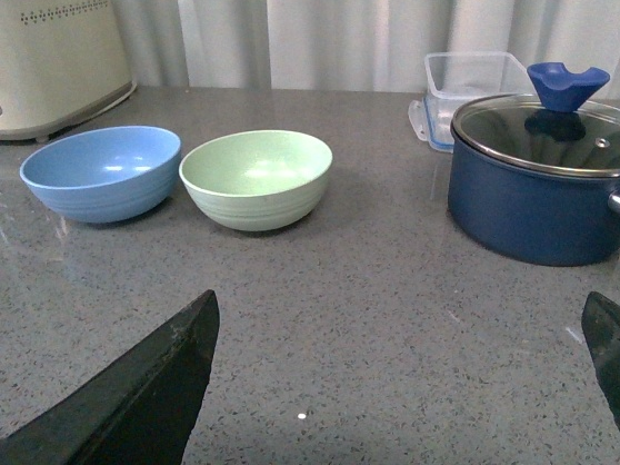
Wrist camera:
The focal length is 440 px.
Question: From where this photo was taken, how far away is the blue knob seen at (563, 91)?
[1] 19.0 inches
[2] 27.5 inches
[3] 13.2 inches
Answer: 3

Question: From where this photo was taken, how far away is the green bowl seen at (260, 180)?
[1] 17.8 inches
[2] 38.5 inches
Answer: 1

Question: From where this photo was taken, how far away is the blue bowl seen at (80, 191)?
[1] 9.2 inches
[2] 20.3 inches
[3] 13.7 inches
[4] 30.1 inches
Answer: 3

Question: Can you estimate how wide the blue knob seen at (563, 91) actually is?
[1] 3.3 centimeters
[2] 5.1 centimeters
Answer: 1

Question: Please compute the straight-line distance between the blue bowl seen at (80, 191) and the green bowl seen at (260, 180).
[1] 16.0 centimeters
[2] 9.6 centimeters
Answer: 1

